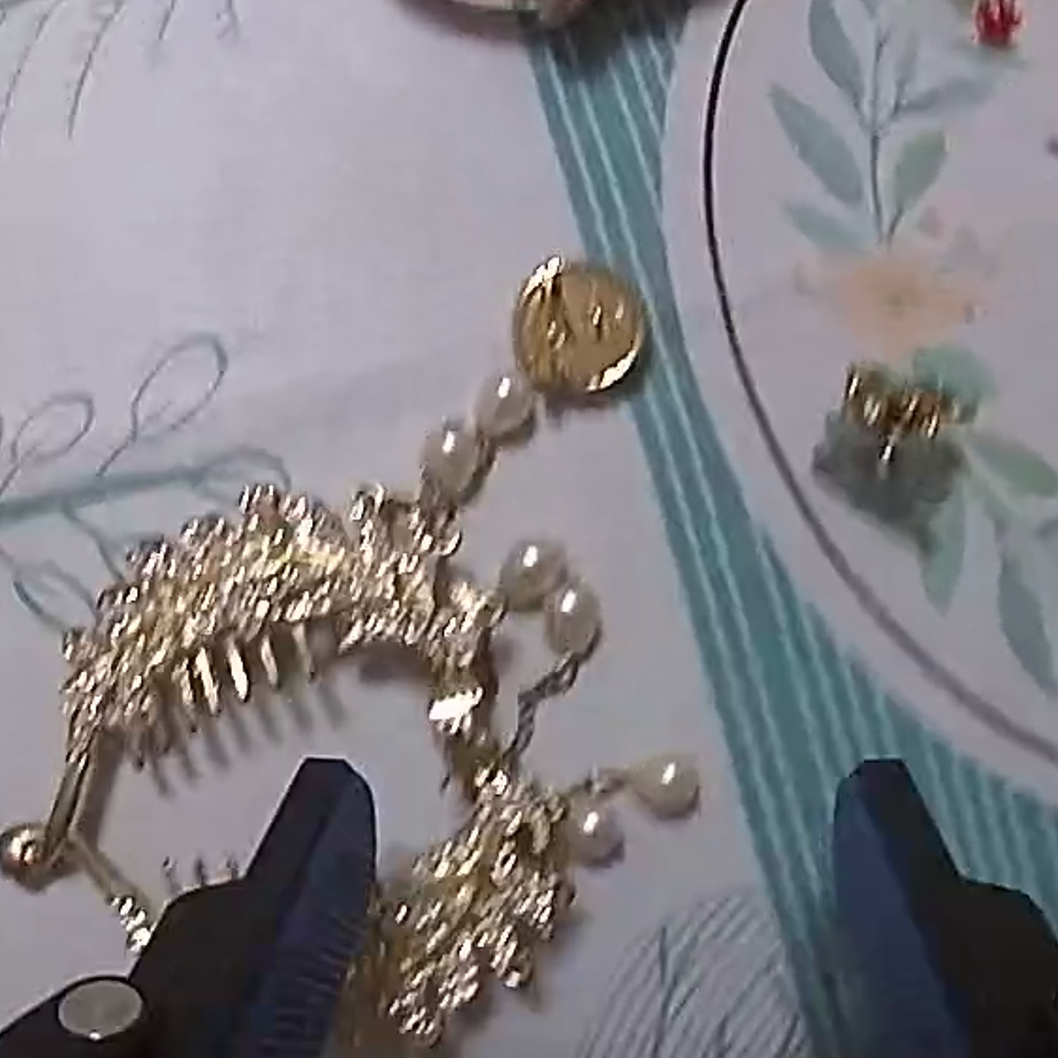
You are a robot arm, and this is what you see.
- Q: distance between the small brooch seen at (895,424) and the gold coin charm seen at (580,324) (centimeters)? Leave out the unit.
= 5
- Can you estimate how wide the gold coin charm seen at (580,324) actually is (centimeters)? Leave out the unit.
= 2
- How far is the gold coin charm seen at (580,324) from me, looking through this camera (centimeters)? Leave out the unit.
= 16
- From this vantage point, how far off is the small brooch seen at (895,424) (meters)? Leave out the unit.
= 0.16
